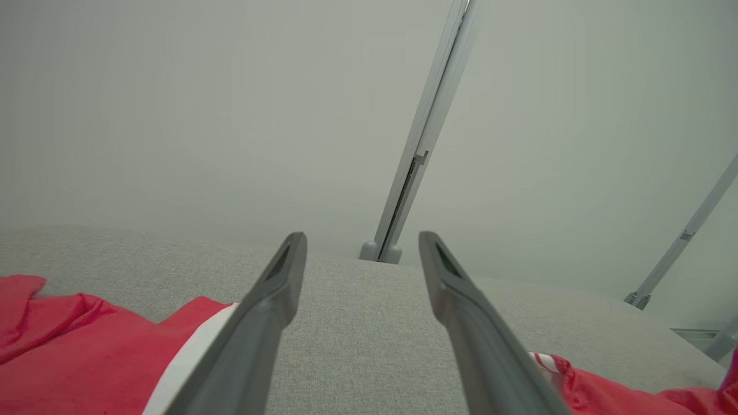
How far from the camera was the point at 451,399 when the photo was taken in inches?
9.05

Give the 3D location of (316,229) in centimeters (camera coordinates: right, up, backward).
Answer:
(-13.3, -2.5, -69.9)

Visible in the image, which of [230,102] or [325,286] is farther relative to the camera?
[230,102]

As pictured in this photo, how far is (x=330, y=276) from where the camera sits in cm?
35.3

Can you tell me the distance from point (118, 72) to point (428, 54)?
0.589 m

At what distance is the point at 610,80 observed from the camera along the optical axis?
65.4 cm

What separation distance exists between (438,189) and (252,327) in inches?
26.84

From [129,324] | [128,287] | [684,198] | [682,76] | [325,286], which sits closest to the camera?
[129,324]

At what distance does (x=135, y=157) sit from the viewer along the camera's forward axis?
55.6cm

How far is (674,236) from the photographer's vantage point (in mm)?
910

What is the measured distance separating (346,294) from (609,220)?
0.912 meters

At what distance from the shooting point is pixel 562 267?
889 mm

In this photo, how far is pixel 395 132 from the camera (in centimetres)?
63.1

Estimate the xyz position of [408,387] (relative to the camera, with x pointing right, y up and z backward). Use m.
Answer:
(0.031, -0.138, -0.229)

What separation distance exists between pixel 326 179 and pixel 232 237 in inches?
10.39

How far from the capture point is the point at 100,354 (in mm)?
146

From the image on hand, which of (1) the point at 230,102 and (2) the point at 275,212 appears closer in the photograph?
(1) the point at 230,102

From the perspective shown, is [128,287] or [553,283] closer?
[128,287]

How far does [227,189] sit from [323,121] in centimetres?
25.9

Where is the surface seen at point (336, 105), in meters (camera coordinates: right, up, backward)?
(-0.071, 0.238, -0.585)

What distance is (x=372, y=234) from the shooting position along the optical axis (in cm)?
73.4

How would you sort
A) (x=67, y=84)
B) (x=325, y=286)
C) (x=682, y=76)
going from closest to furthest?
(x=325, y=286), (x=67, y=84), (x=682, y=76)

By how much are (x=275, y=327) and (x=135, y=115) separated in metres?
0.662
